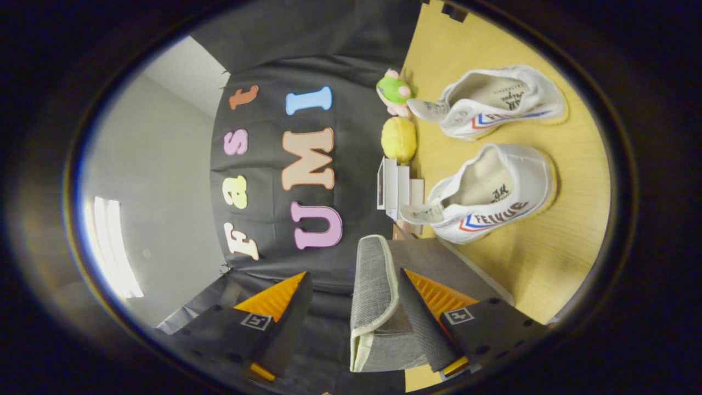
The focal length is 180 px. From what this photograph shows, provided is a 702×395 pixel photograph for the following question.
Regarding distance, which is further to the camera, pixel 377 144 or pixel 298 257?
pixel 298 257

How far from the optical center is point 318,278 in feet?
3.614

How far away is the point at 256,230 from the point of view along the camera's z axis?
3.562ft

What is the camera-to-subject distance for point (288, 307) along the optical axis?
81mm

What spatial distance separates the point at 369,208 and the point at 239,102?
1284mm

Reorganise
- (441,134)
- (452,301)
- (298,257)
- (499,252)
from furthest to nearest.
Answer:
(298,257) > (441,134) > (499,252) > (452,301)

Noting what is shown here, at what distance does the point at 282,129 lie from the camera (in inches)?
36.66

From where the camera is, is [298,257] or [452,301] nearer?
[452,301]

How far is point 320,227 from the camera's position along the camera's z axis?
1.047m

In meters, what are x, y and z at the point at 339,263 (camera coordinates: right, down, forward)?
(-0.100, 0.423, 1.076)

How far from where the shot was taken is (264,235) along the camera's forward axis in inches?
42.83

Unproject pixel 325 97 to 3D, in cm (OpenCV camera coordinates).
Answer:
(-17.2, -71.1, 86.3)

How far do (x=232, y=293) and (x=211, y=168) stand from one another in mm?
1081

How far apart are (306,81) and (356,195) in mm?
890

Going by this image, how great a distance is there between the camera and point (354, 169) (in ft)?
3.156

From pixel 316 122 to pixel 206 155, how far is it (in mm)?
1077

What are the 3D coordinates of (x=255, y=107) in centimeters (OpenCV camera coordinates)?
(-67.2, -74.7, 90.2)

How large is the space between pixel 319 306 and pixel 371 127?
1.229 m

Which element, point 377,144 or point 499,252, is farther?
point 377,144

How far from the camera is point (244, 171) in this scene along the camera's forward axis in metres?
1.006

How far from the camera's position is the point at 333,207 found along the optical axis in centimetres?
101.7

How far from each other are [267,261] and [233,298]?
44.0 centimetres

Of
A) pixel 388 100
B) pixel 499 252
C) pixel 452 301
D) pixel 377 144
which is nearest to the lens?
pixel 452 301
